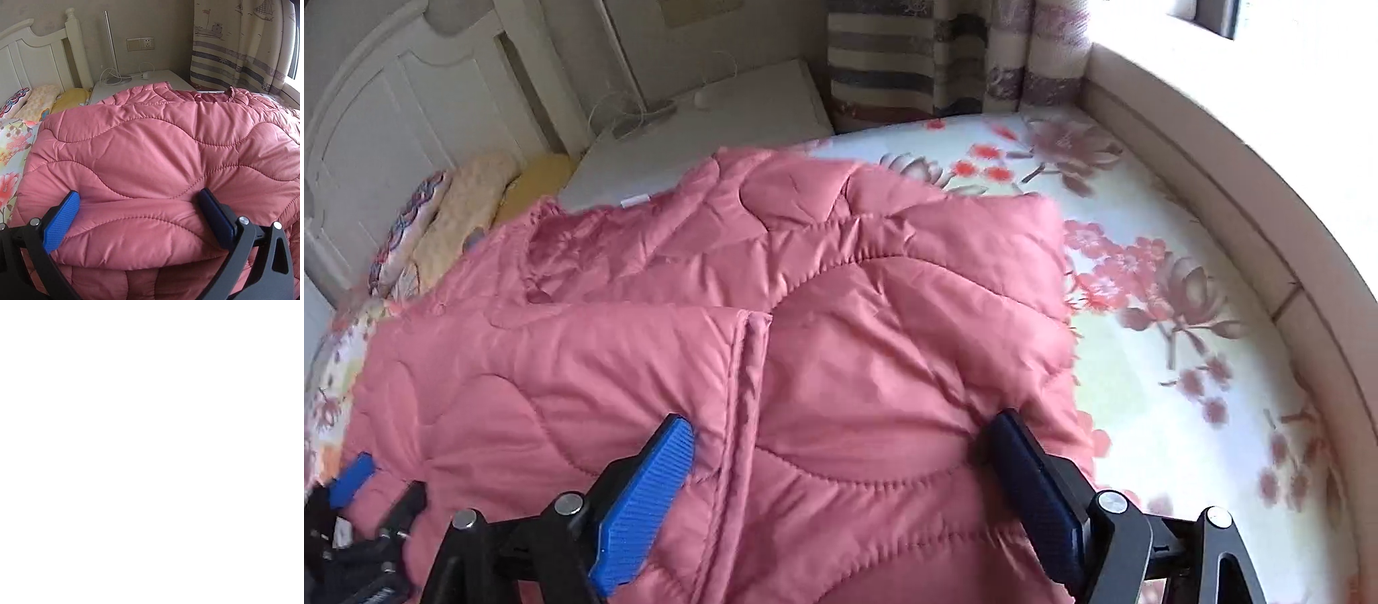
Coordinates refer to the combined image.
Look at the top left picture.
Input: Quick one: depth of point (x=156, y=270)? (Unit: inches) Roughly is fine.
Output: 3 in.
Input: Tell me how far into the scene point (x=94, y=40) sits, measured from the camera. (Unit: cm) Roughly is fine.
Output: 64 cm.
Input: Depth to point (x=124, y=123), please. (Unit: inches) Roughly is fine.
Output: 5 in.
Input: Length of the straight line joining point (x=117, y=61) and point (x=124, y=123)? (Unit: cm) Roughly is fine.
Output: 87 cm.
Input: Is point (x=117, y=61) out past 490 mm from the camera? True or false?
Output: True.
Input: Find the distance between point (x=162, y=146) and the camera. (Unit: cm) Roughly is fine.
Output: 12 cm.
